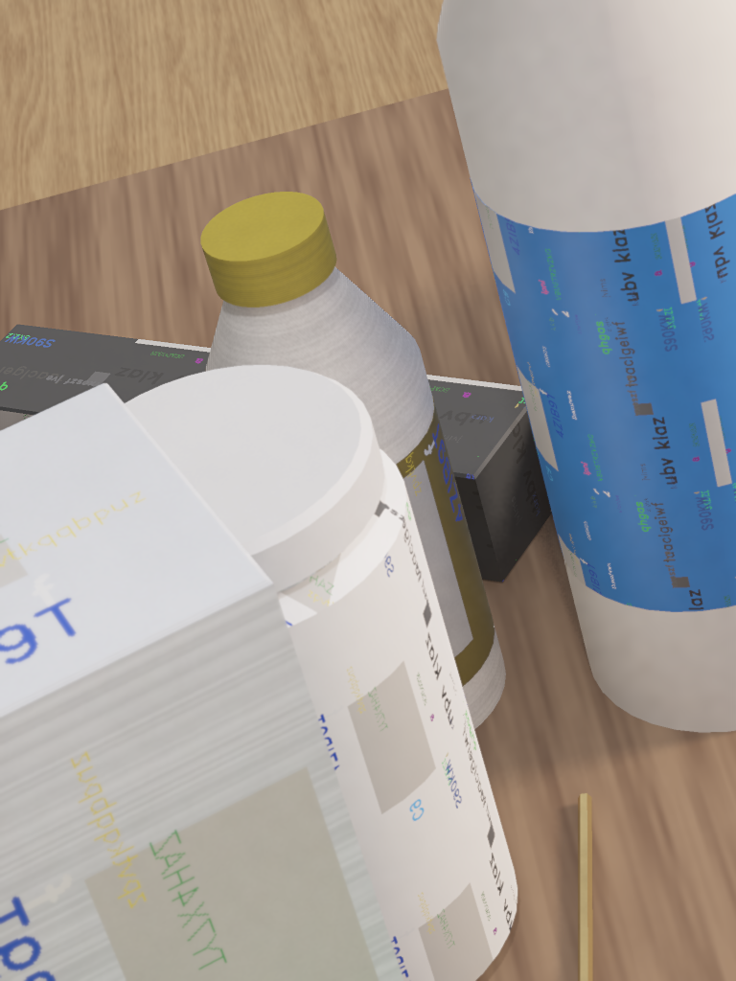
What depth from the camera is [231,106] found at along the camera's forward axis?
289.4cm

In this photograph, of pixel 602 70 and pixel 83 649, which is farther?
pixel 602 70

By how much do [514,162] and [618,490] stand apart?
0.295 feet

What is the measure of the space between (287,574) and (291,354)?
102 millimetres

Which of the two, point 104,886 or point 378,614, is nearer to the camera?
point 104,886

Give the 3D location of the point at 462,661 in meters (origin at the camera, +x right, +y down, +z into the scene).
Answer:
(0.024, 0.044, 0.680)

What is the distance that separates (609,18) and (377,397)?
0.117m

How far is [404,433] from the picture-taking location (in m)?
0.640

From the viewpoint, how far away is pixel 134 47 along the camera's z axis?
3071mm

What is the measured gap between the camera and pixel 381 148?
0.954 meters

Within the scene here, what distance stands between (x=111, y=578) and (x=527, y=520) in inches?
13.56

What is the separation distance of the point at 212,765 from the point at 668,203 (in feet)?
0.709

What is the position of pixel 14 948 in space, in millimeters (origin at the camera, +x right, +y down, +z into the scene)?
(-55, 71, 412)

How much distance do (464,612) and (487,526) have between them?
0.055 metres

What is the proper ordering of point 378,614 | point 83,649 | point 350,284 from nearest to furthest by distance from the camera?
point 83,649
point 378,614
point 350,284

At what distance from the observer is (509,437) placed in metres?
0.729

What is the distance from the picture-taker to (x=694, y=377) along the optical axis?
1.987 ft

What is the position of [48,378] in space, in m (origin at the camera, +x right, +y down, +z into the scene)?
(-0.097, -0.034, 0.808)

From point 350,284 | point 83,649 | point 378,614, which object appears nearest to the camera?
point 83,649

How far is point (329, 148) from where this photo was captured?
963mm

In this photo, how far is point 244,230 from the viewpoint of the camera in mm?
627

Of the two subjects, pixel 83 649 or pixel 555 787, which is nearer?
pixel 83 649

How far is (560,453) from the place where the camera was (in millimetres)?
637
